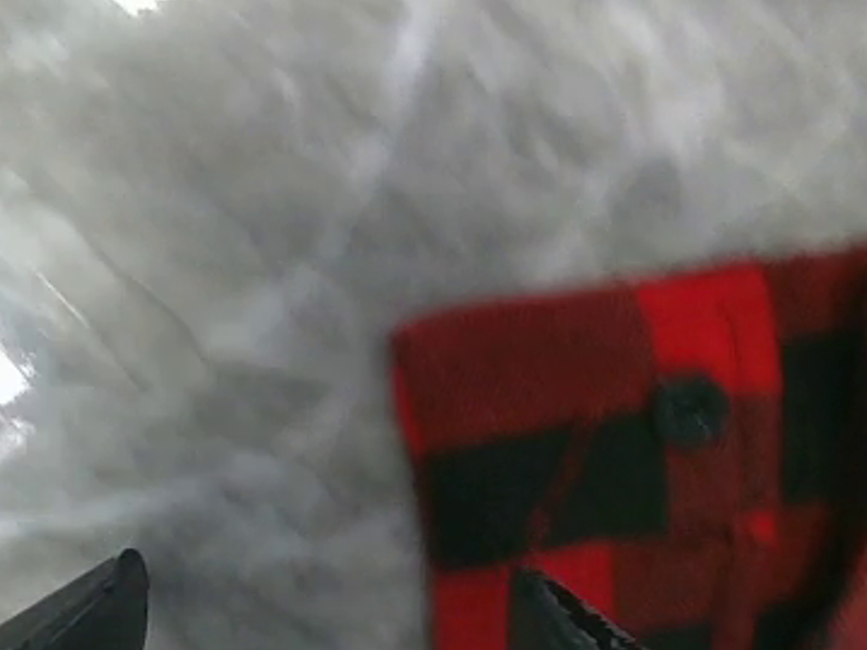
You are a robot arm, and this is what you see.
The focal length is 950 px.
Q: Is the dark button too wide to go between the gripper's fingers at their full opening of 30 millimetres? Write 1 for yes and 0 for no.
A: 0
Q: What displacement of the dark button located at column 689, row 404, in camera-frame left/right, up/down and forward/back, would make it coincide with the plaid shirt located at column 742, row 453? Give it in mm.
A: Right by 10 millimetres, down by 7 millimetres, forward by 4 millimetres.
